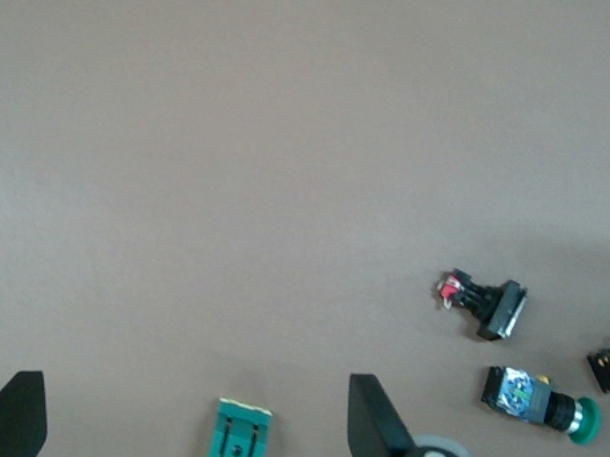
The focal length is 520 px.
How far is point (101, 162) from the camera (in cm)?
49.9
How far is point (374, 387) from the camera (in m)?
0.138
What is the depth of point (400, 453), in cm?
11.3
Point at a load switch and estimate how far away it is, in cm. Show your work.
Pixel: (557, 405)
Edge pixels: (534, 422), (550, 384)
Size in the image = sqrt((550 - 534)**2 + (422 - 384)**2) = 41 px
Physical size ~ 3.3 cm
Depth = focal length * physical size / size in the image = 520 * 3.3 / 41 = 41.9 cm
